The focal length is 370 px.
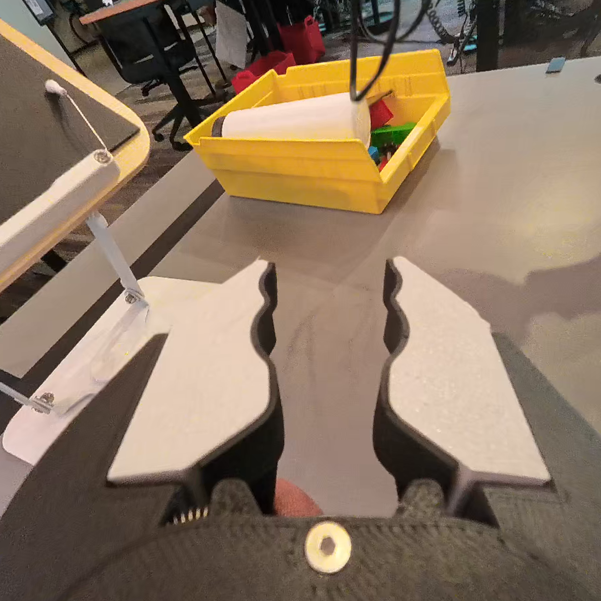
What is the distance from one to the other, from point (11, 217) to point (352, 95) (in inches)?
12.07

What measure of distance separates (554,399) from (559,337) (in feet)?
0.80

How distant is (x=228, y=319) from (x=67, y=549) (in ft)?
0.18

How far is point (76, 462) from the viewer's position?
0.07 m

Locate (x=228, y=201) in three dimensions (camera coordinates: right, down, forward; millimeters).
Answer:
(-106, -154, 570)

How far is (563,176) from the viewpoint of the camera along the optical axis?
369mm

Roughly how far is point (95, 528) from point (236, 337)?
4.5 cm

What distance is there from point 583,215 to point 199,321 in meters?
0.39

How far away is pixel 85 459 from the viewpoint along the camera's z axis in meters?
0.07

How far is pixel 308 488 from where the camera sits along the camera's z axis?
0.854 feet

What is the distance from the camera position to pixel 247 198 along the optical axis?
55.7 cm

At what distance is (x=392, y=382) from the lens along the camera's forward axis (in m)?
0.08

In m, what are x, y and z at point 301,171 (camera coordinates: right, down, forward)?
(0.004, -0.154, 0.434)

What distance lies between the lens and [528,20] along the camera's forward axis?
2.08 meters

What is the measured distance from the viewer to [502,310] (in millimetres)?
295

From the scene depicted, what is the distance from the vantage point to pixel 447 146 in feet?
1.56

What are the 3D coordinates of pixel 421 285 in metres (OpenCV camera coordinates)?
(0.037, -0.005, 0.107)
